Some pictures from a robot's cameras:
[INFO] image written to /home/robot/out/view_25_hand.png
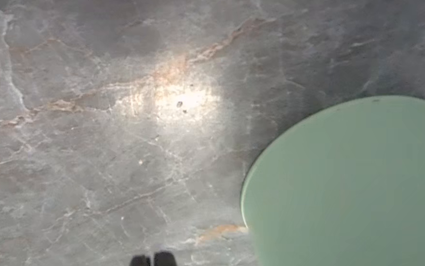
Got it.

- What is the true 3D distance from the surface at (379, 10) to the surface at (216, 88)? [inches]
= 2.5
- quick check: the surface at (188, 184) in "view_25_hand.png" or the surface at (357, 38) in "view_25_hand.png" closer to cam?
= surface at (357, 38) in "view_25_hand.png"
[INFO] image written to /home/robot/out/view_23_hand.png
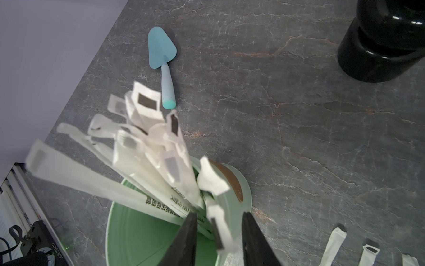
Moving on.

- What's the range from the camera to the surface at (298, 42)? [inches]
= 10.8
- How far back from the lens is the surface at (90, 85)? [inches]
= 17.8
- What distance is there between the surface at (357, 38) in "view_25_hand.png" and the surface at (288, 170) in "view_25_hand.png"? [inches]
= 2.2
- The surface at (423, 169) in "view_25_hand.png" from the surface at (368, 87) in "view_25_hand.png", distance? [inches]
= 1.5
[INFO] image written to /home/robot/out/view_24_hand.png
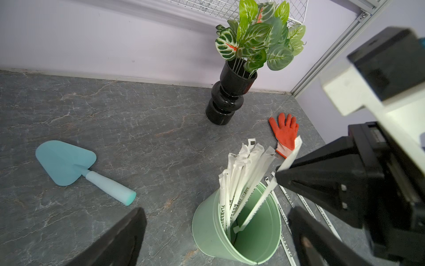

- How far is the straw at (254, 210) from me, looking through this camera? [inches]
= 7.8
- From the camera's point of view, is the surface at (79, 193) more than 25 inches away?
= No
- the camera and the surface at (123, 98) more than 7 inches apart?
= Yes
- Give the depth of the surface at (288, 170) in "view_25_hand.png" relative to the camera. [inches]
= 5.7
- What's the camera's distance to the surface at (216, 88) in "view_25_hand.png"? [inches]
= 5.4
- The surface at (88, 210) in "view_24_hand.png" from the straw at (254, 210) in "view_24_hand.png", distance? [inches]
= 11.8
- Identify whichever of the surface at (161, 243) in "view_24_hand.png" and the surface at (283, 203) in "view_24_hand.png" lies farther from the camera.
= surface at (283, 203) in "view_24_hand.png"
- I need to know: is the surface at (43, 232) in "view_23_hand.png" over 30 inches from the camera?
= No
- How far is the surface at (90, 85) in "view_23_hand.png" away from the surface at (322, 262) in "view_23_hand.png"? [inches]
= 23.9
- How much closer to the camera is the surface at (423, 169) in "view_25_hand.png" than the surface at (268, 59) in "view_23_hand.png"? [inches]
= 6.3
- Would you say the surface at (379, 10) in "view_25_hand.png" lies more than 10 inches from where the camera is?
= No
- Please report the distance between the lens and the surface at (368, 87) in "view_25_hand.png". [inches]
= 5.9
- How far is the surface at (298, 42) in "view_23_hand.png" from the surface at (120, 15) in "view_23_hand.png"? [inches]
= 19.5
